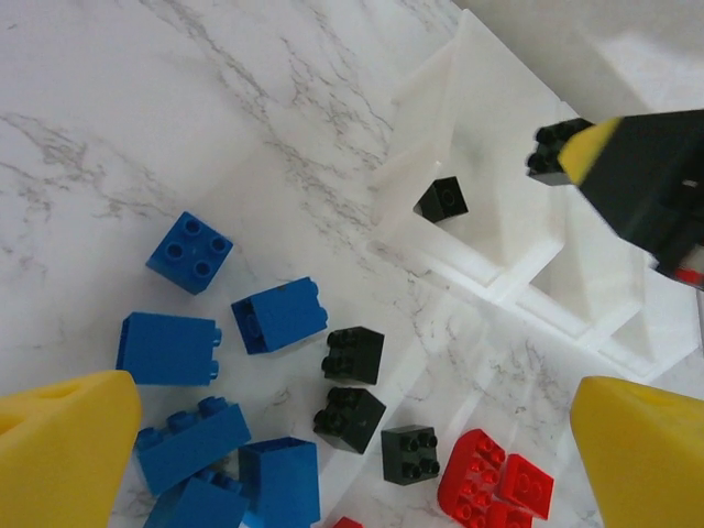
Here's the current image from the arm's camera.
The camera is separated from the spot at pixel 292,98 by 306 millimetres.
Comparing the spot at pixel 220,506 with the spot at pixel 273,431, the object at greater depth is the spot at pixel 273,431.
In camera coordinates, the spot at pixel 509,73 has a depth of 348 millimetres.
